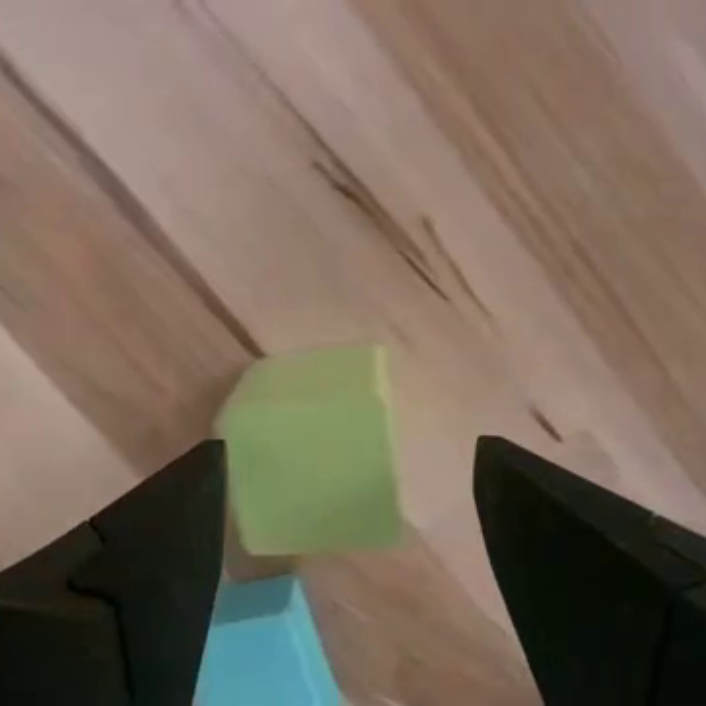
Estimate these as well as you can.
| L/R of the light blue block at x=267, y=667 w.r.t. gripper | left |
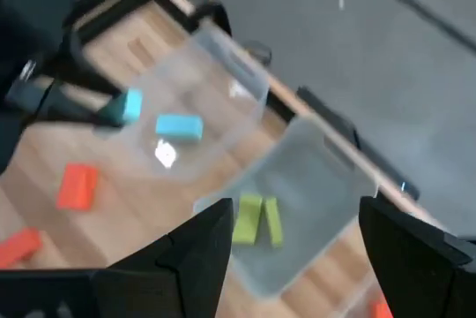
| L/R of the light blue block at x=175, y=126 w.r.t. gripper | left |
